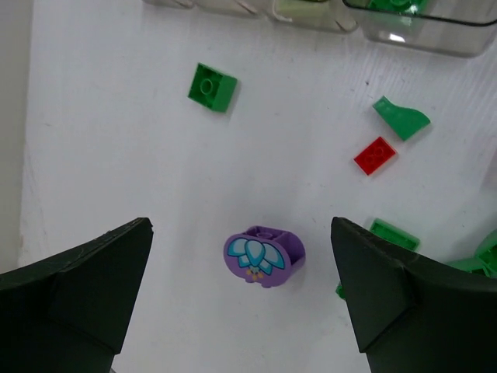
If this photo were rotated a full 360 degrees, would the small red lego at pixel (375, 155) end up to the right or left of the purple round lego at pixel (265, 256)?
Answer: Right
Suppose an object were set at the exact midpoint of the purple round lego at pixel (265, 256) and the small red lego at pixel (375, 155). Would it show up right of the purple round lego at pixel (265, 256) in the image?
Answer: Yes
